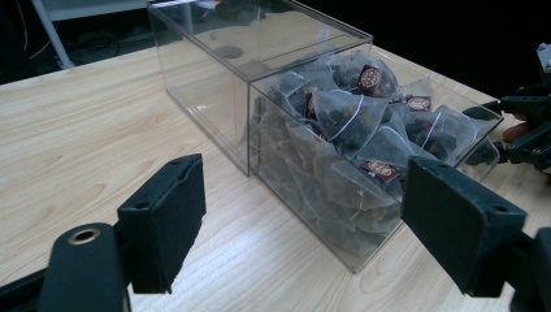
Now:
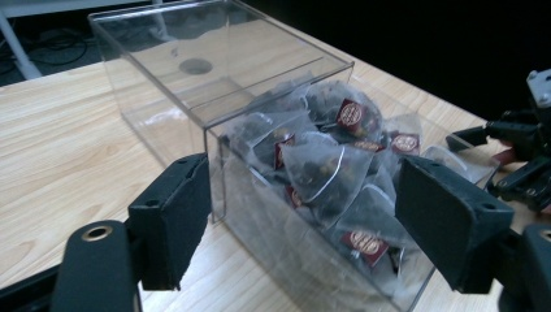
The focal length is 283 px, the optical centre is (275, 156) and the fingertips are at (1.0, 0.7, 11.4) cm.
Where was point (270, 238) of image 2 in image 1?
[300, 178]
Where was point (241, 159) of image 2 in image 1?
[277, 105]
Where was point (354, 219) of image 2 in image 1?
[371, 152]
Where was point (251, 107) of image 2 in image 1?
[285, 68]
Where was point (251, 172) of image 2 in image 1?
[286, 117]
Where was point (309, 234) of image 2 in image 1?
[335, 162]
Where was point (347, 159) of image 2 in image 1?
[366, 106]
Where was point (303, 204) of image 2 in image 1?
[328, 141]
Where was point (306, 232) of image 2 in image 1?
[331, 160]
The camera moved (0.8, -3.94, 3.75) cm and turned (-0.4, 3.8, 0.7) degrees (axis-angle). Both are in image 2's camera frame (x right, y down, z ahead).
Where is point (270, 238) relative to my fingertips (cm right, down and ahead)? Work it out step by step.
Match in image 1: (300, 178)
Lens distortion: small
Without the rotation = (300, 178) rotated by (0.4, -3.8, -0.7) degrees = (281, 176)
Disparity in y = 176 − 238 = -62 px
Pixels from centre = 176 − 156 = 20 px
Depth = (focal length × move down − pixels from centre × move ahead) / disparity = (283 × (-3.94) − 20 × 3.75) / (-62) = (-1115.02 − 75) / (-62) = -1190.02 / (-62) = 19.2 cm
Right of the camera = (x − centre x) × depth / focal length = (270 − 275) × 19.2 / 283 = -0.3 cm
Down from the camera = (y − centre y) × depth / focal length = (238 − 156) × 19.2 / 283 = 5.6 cm
Offset = (right, down, depth) − fingertips = (-0.3, 5.6, 19.2) − (1.0, 0.7, 11.4) = (-1.3, 4.9, 7.8) cm
Between the fingers? no
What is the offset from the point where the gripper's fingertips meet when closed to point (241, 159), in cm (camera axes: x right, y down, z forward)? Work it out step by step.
Match in image 1: (277, 105)
Lens distortion: small
Without the rotation = (277, 105) rotated by (0.4, -3.8, -0.7) degrees = (258, 103)
Disparity in y = 103 − 159 = -56 px
Pixels from centre = 103 − 156 = -53 px
Depth = (focal length × move down − pixels from centre × move ahead) / disparity = (283 × (-3.94) − (-53) × 3.75) / (-56) = (-1115.02 − (-198.75)) / (-56) = -916.27 / (-56) = 16.4 cm
Right of the camera = (x − centre x) × depth / focal length = (241 − 275) × 16.4 / 283 = -2.0 cm
Down from the camera = (y − centre y) × depth / focal length = (159 − 156) × 16.4 / 283 = 0.2 cm
Offset = (right, down, depth) − fingertips = (-2.0, 0.2, 16.4) − (1.0, 0.7, 11.4) = (-3.0, -0.5, 5.0) cm
Between the fingers? no
